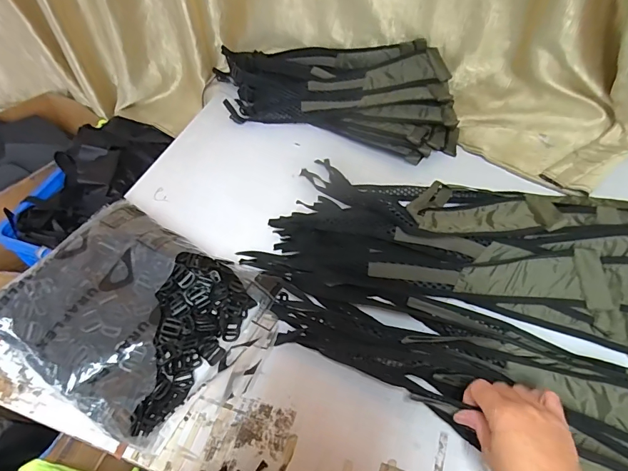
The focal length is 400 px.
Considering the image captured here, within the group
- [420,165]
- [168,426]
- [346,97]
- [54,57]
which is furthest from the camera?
[54,57]

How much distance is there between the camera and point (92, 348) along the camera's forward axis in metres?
0.517

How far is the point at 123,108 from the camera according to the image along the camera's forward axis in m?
1.140

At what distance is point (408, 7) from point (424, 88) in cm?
16.5

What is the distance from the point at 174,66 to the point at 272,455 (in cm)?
102.6

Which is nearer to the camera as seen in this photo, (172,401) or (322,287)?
(172,401)

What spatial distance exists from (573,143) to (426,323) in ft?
1.684

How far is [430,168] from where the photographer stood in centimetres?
75.5

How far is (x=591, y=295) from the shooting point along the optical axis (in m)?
0.506

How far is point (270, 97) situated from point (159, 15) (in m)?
0.426

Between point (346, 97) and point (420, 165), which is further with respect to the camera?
point (346, 97)

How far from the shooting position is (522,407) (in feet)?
1.208

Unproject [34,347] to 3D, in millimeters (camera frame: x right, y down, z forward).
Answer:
(-361, 144, 512)

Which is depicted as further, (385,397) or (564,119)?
(564,119)

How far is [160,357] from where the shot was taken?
0.519 meters

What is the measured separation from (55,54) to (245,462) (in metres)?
1.205

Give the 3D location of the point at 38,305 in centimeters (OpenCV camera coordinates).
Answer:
(-37.7, 9.6, 54.2)

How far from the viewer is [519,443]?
0.352 metres

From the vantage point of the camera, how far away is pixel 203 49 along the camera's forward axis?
3.149 ft

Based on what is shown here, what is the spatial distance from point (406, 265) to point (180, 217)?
1.327ft

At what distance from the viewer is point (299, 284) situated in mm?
597

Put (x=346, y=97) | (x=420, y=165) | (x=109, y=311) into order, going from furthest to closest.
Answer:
(x=346, y=97) > (x=420, y=165) > (x=109, y=311)

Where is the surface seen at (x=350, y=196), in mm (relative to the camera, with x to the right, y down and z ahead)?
(63, -68, 696)
